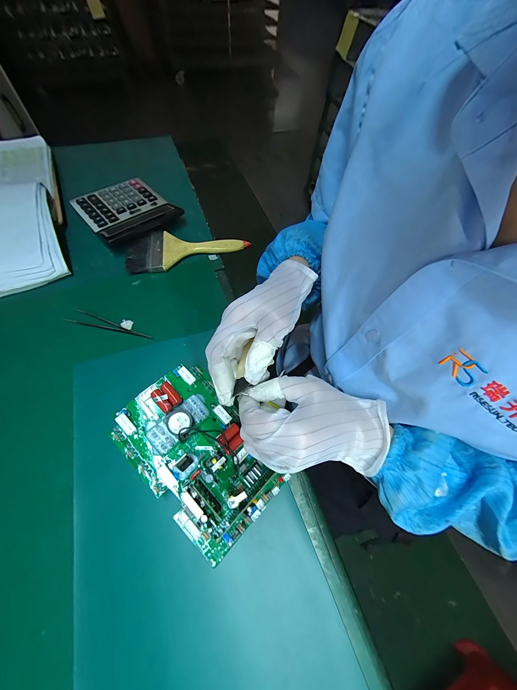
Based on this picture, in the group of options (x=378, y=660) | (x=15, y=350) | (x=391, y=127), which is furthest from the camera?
(x=15, y=350)

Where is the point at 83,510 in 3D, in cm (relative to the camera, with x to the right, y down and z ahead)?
(-18.3, 17.3, 26.0)

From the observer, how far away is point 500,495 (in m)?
0.207

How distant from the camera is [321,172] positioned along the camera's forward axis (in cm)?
30.6

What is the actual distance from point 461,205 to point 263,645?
0.380m

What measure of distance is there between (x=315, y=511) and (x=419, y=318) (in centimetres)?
22.7

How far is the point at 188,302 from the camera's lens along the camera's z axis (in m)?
0.407

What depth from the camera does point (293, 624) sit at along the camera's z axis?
0.758 feet

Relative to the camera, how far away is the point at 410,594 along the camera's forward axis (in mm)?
790

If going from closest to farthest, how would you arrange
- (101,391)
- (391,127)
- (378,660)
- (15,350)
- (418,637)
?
1. (391,127)
2. (378,660)
3. (101,391)
4. (15,350)
5. (418,637)

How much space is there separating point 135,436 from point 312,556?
22.0cm

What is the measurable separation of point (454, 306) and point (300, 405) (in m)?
0.132

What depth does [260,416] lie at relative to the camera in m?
0.203

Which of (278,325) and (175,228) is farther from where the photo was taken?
(175,228)

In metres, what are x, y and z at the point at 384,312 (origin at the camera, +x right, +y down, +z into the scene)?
(0.098, -0.025, 0.194)

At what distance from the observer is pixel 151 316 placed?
38.5 cm

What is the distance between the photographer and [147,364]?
1.133 ft

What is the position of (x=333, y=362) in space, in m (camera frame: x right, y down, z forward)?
(0.079, 0.018, 0.264)

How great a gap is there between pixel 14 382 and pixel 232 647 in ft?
1.453

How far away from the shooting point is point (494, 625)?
758mm

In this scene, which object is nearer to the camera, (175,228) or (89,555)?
(89,555)

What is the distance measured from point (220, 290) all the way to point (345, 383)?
0.862 ft

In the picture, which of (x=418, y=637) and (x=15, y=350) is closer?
(x=15, y=350)
